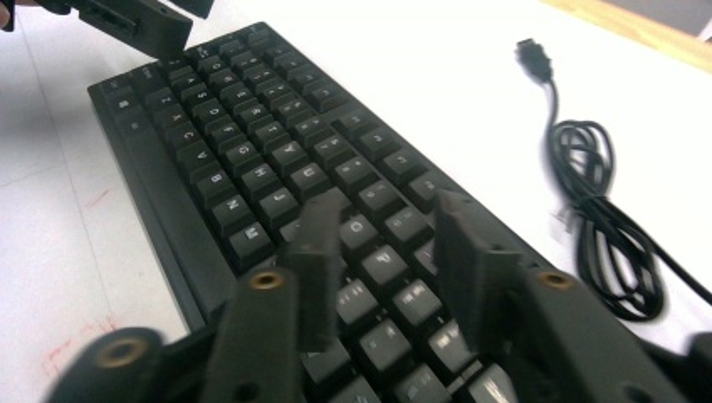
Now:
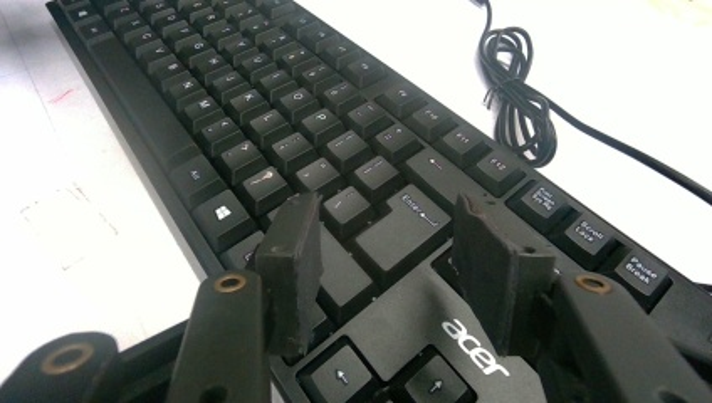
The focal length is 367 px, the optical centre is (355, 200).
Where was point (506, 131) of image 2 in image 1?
[590, 265]
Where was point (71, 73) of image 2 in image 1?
[109, 168]
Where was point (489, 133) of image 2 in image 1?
[564, 261]
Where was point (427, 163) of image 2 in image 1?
hidden
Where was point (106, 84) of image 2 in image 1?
[145, 195]
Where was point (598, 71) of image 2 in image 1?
[688, 173]
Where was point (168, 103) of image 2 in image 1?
[211, 224]
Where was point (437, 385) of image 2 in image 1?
out of view
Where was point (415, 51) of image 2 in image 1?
[476, 144]
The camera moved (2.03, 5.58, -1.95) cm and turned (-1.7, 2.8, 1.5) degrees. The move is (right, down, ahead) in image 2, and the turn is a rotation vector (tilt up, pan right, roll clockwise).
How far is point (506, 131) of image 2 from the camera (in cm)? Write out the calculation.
In image 1: (590, 265)
Lens distortion: small
Without the rotation = (590, 265) rotated by (1.7, -2.8, -1.5) degrees = (566, 246)
Parallax in y = 246 - 131 = 115 px
Pixels from centre = 246 - 200 = 46 px
Depth = (focal length × move down - pixels from centre × move ahead) / parallax = (367 × 5.58 - 46 × (-1.95)) / 115 = (2047.86 - (-89.7)) / 115 = 2137.56 / 115 = 18.6 cm
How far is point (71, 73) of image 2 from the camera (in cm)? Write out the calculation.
In image 1: (109, 168)
Lens distortion: small
Without the rotation = (109, 168) rotated by (1.7, -2.8, -1.5) degrees = (80, 163)
Parallax in y = 163 - 73 = 90 px
Pixels from centre = 163 - 200 = -37 px
Depth = (focal length × move down - pixels from centre × move ahead) / parallax = (367 × 5.58 - (-37) × (-1.95)) / 90 = (2047.86 - 72.15) / 90 = 1975.71 / 90 = 22.0 cm
